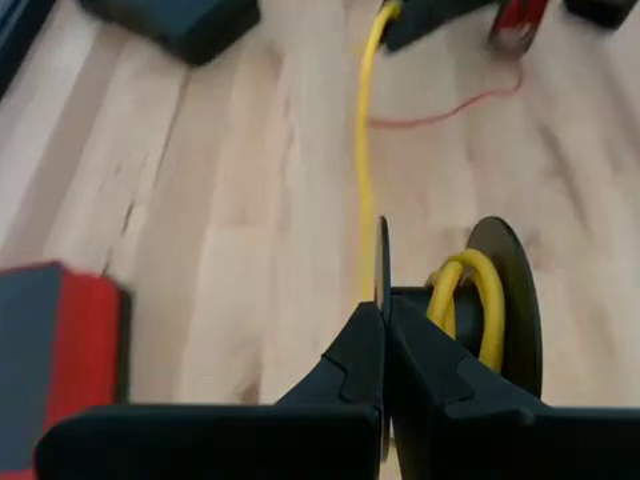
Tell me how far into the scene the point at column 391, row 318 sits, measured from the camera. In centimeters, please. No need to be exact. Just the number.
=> 9
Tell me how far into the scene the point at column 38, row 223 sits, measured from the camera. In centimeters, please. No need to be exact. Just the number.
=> 30
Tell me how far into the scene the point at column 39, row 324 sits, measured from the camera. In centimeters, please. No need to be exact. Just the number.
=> 20
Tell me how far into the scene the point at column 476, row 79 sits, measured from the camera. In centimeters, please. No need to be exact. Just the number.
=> 34
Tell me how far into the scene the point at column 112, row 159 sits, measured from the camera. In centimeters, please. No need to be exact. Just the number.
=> 32
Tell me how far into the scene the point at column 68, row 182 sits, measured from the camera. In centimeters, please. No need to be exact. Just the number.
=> 31
